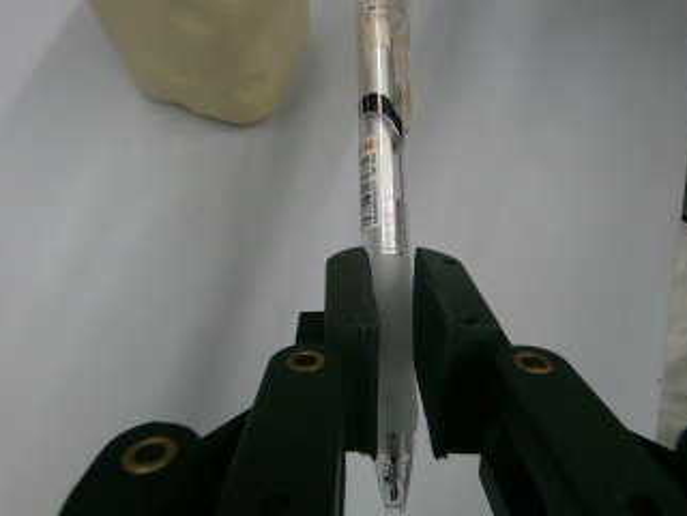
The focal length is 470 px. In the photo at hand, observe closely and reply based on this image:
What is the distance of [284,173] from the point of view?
24.6cm

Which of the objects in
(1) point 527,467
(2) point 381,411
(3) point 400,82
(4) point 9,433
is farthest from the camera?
(4) point 9,433

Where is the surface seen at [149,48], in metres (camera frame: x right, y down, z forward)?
(-0.085, -0.091, 0.203)

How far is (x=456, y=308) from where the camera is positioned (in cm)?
7.7

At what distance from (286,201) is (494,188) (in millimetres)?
111

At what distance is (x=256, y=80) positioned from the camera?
216 millimetres

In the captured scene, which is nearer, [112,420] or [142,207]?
[112,420]

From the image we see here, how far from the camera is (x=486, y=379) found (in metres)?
0.073

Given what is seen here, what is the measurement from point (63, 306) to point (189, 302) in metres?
0.059

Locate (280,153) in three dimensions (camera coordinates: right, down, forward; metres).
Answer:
(-0.034, -0.055, 0.249)

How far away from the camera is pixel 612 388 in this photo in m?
0.223

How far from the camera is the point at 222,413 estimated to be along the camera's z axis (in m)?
0.211

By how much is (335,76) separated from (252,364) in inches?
6.46

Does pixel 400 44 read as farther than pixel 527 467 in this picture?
Yes

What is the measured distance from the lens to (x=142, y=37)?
198 mm

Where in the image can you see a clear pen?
(383,183)

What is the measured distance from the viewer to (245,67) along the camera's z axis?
0.674 feet

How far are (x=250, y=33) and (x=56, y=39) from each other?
14.7cm
